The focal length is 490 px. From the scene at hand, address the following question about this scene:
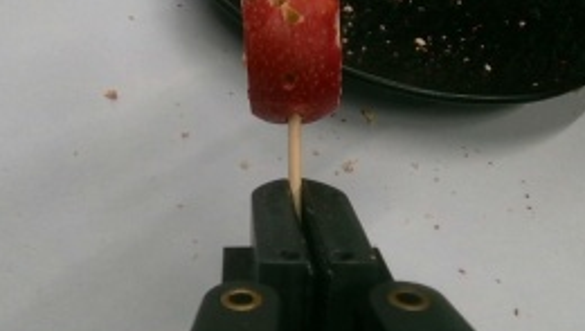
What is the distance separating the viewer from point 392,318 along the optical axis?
0.07 m

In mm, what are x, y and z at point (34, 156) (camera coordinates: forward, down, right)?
(152, -3, -84)

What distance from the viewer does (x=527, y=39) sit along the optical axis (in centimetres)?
22.9

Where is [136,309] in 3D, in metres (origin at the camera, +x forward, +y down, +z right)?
(0.128, 0.039, -0.043)

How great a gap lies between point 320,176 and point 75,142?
0.08 metres

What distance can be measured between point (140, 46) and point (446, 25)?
0.14 metres

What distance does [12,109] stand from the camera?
6.38 inches

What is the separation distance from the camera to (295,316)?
0.08 metres

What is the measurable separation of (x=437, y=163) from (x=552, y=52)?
7.9cm

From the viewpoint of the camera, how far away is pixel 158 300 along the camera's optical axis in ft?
0.43

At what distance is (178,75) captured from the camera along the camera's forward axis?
18.9 centimetres

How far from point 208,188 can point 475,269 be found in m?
0.09

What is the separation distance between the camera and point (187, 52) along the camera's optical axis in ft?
0.65

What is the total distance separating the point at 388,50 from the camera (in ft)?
0.67

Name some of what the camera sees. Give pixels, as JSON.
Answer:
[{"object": "tan skewer", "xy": [295, 154]}]

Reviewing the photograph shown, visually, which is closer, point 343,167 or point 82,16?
point 343,167

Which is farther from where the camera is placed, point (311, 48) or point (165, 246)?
point (165, 246)

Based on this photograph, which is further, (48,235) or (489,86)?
(489,86)
